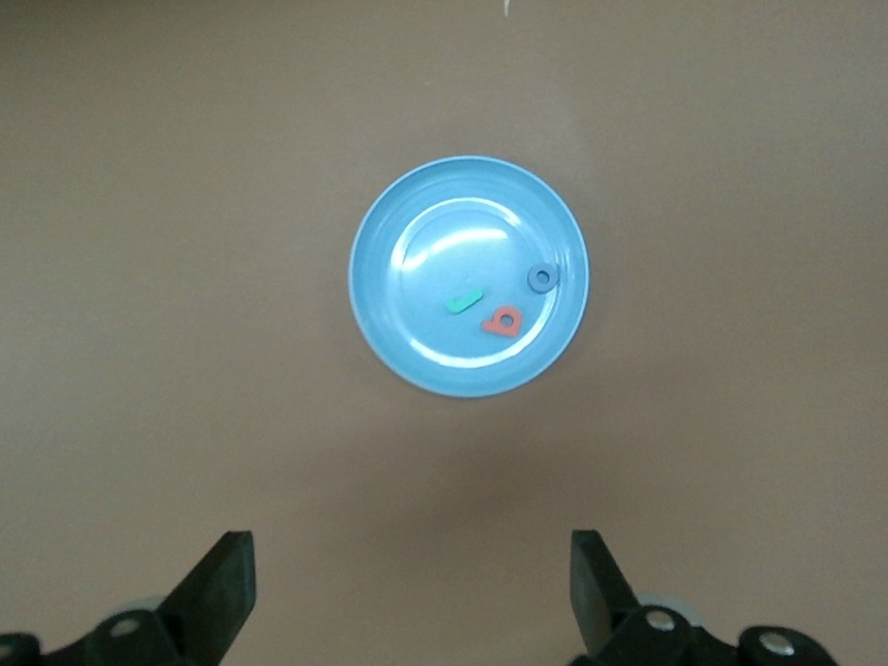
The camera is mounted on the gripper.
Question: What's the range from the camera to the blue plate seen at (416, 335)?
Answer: 45.9 centimetres

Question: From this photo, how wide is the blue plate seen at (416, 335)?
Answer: 19.8 centimetres

